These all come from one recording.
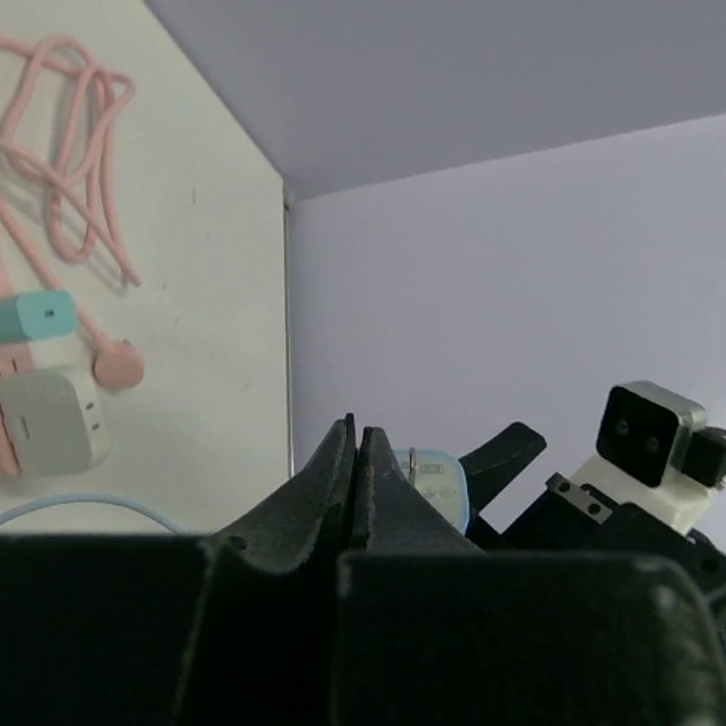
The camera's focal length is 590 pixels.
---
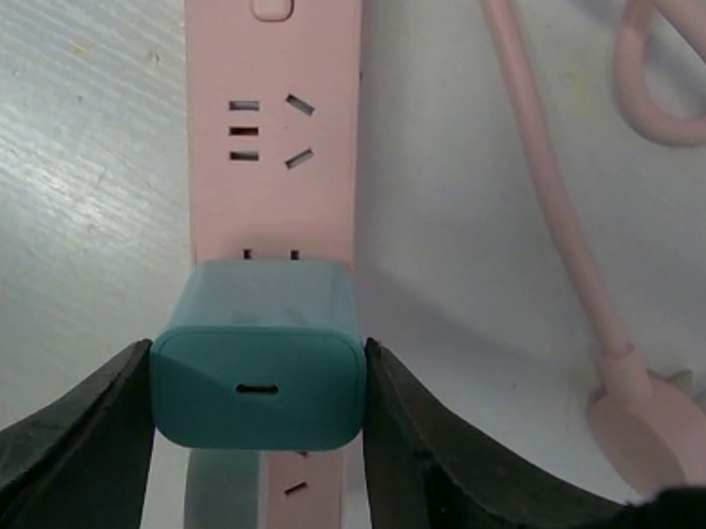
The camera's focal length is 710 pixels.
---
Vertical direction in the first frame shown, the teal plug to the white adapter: down.
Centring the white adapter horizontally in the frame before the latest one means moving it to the right.
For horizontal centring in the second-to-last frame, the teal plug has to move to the right.
